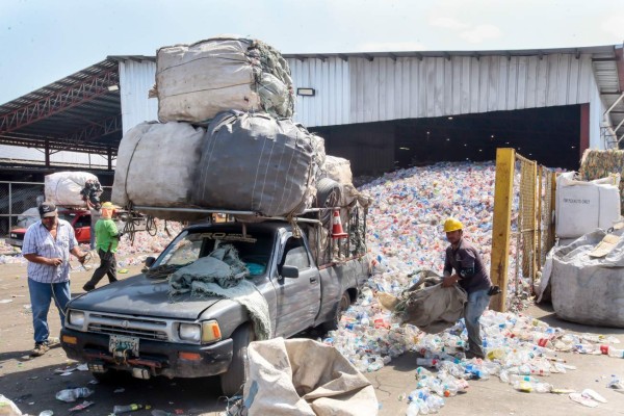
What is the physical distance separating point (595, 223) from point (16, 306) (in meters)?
10.9

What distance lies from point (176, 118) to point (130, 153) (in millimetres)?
654

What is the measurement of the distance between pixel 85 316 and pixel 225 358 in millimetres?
1413

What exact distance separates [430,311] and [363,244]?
278cm

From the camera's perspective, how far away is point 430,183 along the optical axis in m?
17.2

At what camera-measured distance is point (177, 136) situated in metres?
5.39

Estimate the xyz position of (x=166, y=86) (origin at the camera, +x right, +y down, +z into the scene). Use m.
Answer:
(-1.64, -1.37, 5.80)

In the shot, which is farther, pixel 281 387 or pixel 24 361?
pixel 24 361

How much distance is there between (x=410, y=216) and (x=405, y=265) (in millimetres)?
4401

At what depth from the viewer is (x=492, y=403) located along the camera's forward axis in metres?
4.70

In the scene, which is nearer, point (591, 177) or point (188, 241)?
point (188, 241)

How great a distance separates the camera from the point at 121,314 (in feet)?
14.9

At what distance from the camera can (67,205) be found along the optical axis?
16281 mm

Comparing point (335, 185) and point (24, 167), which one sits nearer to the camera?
point (335, 185)

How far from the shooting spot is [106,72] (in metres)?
22.4

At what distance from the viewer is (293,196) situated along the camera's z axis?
17.3ft

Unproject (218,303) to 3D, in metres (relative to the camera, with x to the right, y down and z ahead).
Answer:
(-0.83, 0.85, 4.55)

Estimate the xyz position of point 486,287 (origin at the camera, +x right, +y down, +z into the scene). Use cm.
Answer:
(197, 90, 580)

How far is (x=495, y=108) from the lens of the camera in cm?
1856

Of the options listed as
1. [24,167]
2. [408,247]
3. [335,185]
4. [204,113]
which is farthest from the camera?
[24,167]

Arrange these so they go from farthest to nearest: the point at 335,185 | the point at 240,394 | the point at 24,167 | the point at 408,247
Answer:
the point at 24,167 > the point at 408,247 > the point at 335,185 > the point at 240,394

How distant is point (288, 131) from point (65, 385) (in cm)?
342

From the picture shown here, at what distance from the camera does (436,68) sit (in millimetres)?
19188
